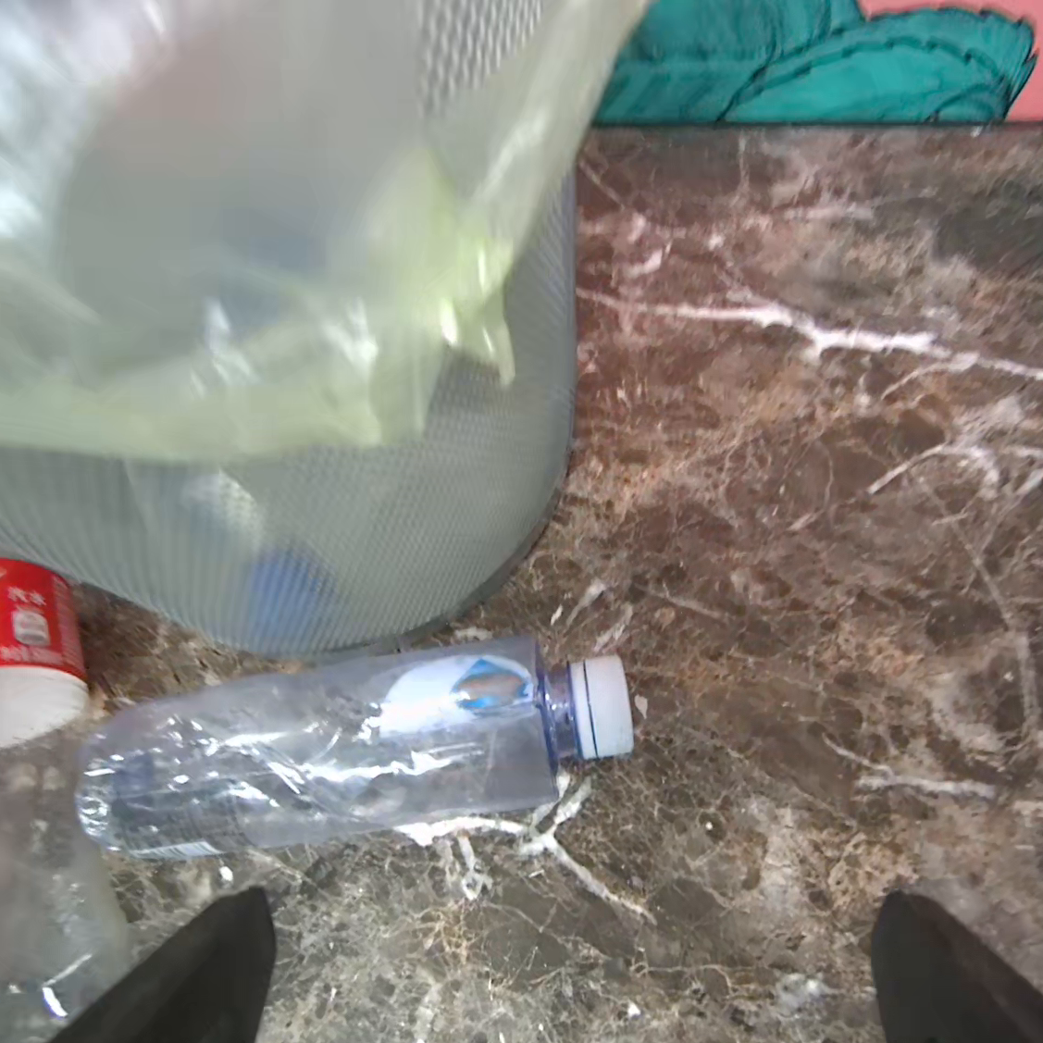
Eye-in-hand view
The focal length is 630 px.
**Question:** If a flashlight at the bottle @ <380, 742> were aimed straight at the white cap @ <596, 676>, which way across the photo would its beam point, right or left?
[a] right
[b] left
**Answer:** a

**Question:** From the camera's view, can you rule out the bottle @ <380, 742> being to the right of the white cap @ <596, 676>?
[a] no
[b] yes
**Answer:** b

